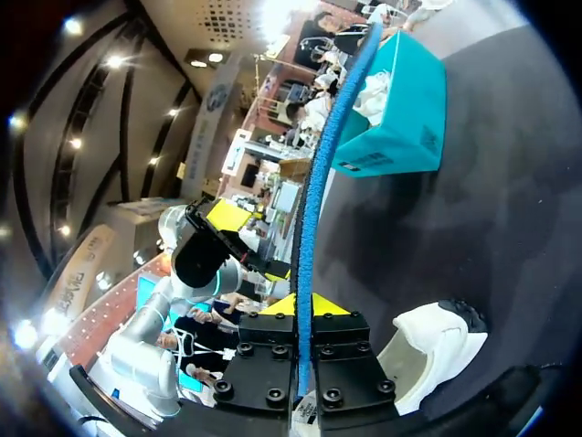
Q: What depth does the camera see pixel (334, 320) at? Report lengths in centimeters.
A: 7.7 centimeters
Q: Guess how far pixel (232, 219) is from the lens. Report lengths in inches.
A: 7.1 inches
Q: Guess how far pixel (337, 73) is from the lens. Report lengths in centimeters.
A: 335.3 centimeters
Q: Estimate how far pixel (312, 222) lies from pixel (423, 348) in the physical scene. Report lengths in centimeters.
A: 14.9 centimeters
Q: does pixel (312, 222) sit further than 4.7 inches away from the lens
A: No
